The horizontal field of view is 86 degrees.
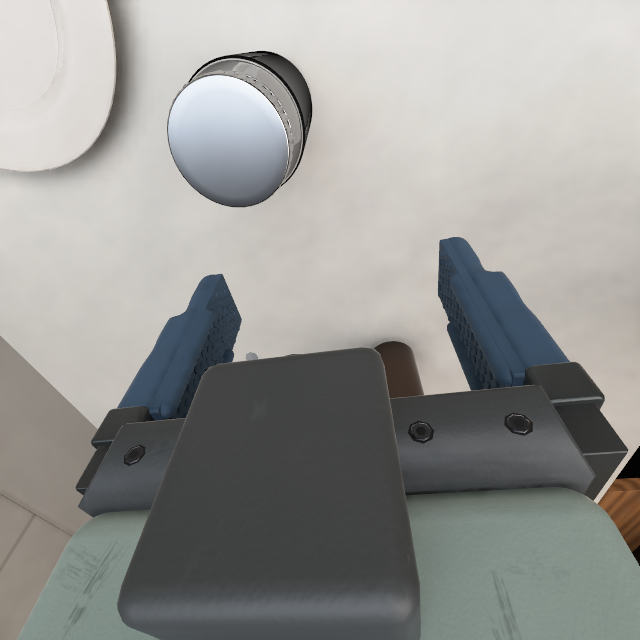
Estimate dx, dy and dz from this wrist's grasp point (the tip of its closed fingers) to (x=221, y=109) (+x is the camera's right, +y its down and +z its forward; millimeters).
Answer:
(-50, -79, -1)

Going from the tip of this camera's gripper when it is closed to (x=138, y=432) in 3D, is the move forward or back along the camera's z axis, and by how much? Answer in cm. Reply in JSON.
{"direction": "back", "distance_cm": 7.8}

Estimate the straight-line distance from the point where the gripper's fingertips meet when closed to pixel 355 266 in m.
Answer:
0.20

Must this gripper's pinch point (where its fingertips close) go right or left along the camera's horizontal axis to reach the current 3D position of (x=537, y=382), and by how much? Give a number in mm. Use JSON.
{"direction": "right", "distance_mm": 45}

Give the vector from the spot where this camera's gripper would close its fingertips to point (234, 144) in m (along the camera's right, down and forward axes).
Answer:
(-0.046, -0.068, 0.008)

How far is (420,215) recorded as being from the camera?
318 millimetres

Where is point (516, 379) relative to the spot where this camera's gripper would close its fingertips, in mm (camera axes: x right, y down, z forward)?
(43, 32, -72)

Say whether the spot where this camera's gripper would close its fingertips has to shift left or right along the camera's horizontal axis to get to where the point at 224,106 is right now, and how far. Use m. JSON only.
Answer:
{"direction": "left", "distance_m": 0.049}

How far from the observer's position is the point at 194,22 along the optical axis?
9.30 inches

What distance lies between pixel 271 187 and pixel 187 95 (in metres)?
0.05

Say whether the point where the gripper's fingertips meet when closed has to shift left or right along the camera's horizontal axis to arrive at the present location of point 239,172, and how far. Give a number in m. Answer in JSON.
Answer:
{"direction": "left", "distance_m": 0.046}

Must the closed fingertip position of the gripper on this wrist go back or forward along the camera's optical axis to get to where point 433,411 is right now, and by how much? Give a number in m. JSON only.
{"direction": "back", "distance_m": 0.088}

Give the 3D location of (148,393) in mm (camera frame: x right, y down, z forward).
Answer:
(-51, 22, 102)

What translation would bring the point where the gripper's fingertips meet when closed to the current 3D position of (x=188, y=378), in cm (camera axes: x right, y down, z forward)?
(-4.8, 3.6, -4.7)

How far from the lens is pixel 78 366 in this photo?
464mm

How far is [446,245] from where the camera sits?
13.7cm

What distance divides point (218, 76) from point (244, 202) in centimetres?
5.5

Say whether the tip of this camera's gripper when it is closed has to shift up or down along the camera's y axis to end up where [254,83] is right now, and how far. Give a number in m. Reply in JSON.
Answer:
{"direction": "up", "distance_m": 0.088}

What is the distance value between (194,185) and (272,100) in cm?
5.8

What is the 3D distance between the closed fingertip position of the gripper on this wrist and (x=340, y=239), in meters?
0.19
